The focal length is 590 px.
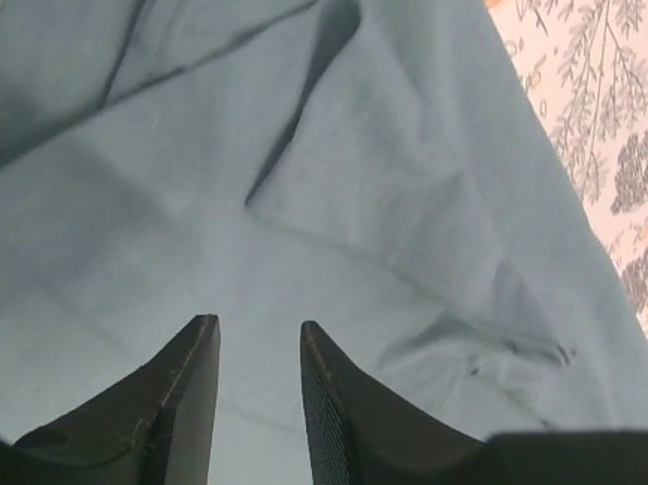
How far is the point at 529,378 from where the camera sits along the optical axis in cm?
36.9

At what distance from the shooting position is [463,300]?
0.962 feet

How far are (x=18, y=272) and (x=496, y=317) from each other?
23.9cm

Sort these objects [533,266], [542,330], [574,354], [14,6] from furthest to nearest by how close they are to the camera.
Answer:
[574,354] → [542,330] → [533,266] → [14,6]

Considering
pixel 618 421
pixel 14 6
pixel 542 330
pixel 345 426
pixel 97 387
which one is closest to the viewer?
pixel 345 426

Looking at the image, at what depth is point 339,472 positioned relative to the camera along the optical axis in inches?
2.78

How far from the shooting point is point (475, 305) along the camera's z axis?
0.301 metres

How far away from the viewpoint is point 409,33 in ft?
0.679

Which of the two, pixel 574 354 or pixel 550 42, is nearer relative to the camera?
pixel 550 42

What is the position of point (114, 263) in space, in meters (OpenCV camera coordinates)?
(-0.066, 0.007, 0.178)

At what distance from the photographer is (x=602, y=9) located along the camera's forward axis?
0.854ft

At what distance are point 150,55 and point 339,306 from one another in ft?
0.423

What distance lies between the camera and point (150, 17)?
0.155 meters

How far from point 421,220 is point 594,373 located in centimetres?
24.3

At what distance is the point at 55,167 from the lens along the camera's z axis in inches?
6.16

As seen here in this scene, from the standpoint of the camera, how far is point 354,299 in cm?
25.0

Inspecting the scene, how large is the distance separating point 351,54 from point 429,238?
0.310ft

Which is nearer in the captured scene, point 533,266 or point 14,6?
point 14,6

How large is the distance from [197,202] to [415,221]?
101mm

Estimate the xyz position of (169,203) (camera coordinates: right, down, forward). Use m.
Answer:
(-0.049, -0.012, 0.181)

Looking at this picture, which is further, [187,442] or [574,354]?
[574,354]

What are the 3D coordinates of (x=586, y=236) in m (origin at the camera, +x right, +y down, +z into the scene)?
(0.139, -0.003, 0.327)

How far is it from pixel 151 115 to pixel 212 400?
0.084 meters
